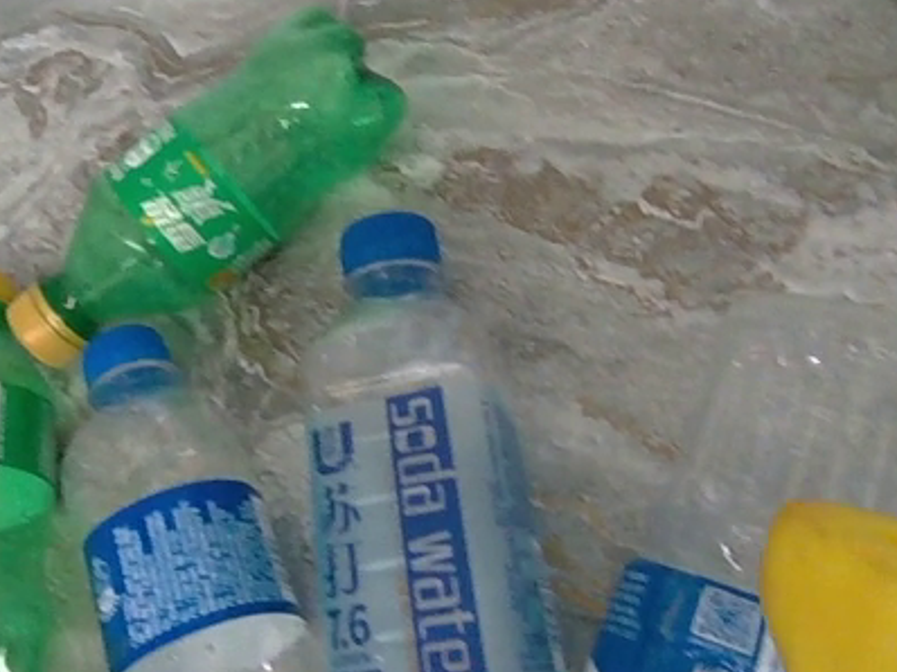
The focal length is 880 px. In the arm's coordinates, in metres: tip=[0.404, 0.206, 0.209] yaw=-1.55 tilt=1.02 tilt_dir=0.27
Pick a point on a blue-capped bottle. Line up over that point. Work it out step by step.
Blue-capped bottle: at (440, 614)
Spot straight below the gripper: (549, 647)
Offset right in the picture: about -0.023 m
Offset up in the picture: about 0.007 m
Picture right, in the arm's axes = (cos(yaw), sin(yaw)) = (cos(-1.55), sin(-1.55)) = (0.021, -1.000)
Picture up, in the arm's axes = (-sin(yaw), cos(yaw)) = (1.000, 0.021)
Move = offset right * picture right + offset up * picture up = -0.023 * (0.021, -1.000) + 0.007 * (1.000, 0.021) = (0.007, 0.023) m
New position = tip + move = (0.404, 0.206) + (0.007, 0.023) = (0.411, 0.229) m
Length of the move = sqrt(0.007^2 + 0.023^2) = 0.024 m
Lined up already (within 0.02 m)? 0.024 >= 0.02, so no
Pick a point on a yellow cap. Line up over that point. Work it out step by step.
Yellow cap: at (34, 321)
Spot straight below the gripper: (549, 647)
Offset right in the picture: about -0.163 m
Offset up in the picture: about 0.109 m
Picture right, in the arm's axes = (cos(yaw), sin(yaw)) = (cos(-1.55), sin(-1.55)) = (0.021, -1.000)
Picture up, in the arm's axes = (-sin(yaw), cos(yaw)) = (1.000, 0.021)
Move = offset right * picture right + offset up * picture up = -0.163 * (0.021, -1.000) + 0.109 * (1.000, 0.021) = (0.106, 0.165) m
New position = tip + move = (0.404, 0.206) + (0.106, 0.165) = (0.510, 0.371) m
Length of the move = sqrt(0.106^2 + 0.165^2) = 0.196 m
Lined up already (within 0.02 m)? 0.196 >= 0.02, so no
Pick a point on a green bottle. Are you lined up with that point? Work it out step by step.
Green bottle: at (231, 174)
Spot straight below the gripper: (549, 647)
Offset right in the picture: about -0.082 m
Offset up in the picture: about 0.145 m
Picture right, in the arm's axes = (cos(yaw), sin(yaw)) = (cos(-1.55), sin(-1.55)) = (0.021, -1.000)
Picture up, in the arm's axes = (-sin(yaw), cos(yaw)) = (1.000, 0.021)
Move = offset right * picture right + offset up * picture up = -0.082 * (0.021, -1.000) + 0.145 * (1.000, 0.021) = (0.143, 0.085) m
New position = tip + move = (0.404, 0.206) + (0.143, 0.085) = (0.547, 0.291) m
Length of the move = sqrt(0.143^2 + 0.085^2) = 0.166 m
Lined up (within 0.02 m)? 0.166 >= 0.02, so no
